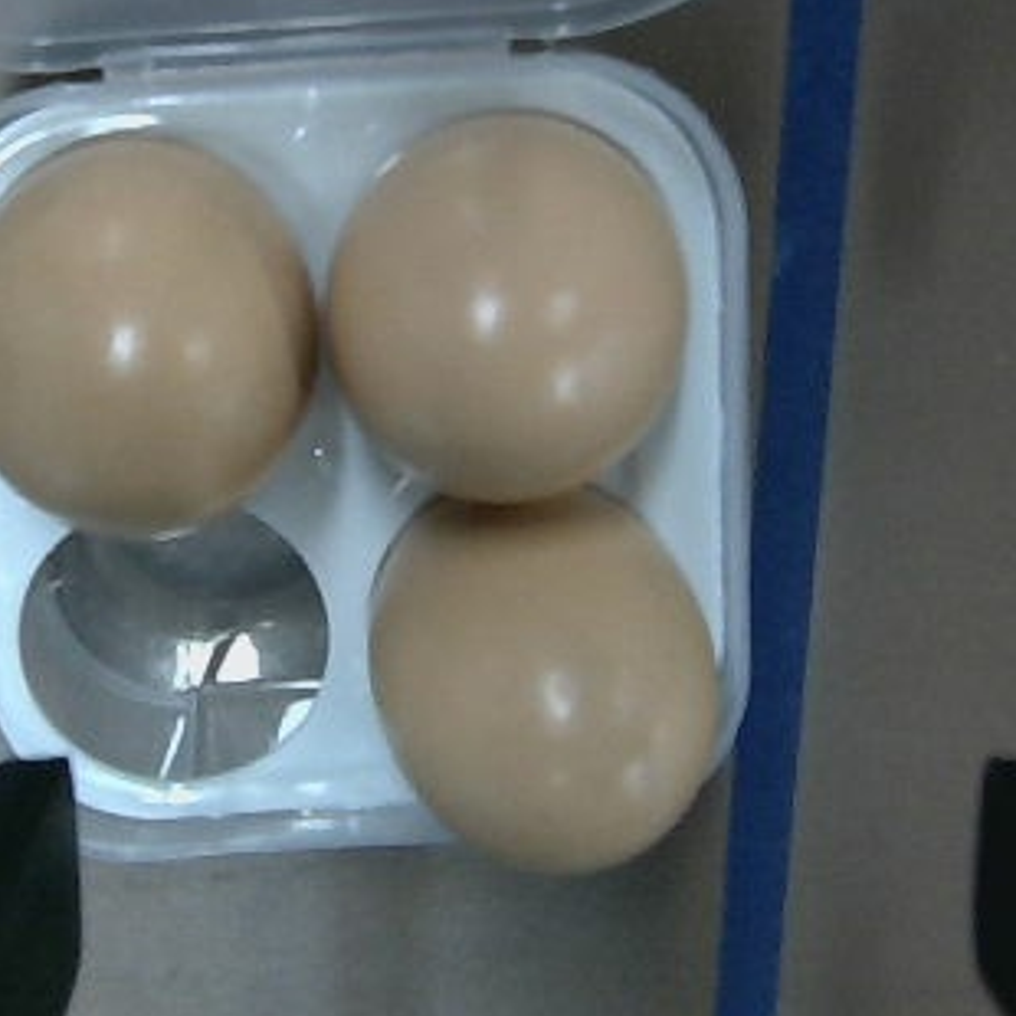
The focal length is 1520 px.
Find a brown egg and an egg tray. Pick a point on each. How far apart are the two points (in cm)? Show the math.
Brown egg: pixel (132, 309), depth ≈ 16.1 cm
Egg tray: pixel (312, 129), depth ≈ 17.9 cm
Offset across the image ≈ 2.8 cm
Depth offset = 17.9 − 16.1 = 1.8 cm
Total distance = √(offset across the image² + depth offset²) = √(2.8² + 1.8²) = 3.3 cm
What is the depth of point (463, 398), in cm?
16.1
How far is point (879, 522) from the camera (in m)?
0.226
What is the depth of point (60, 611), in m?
0.208
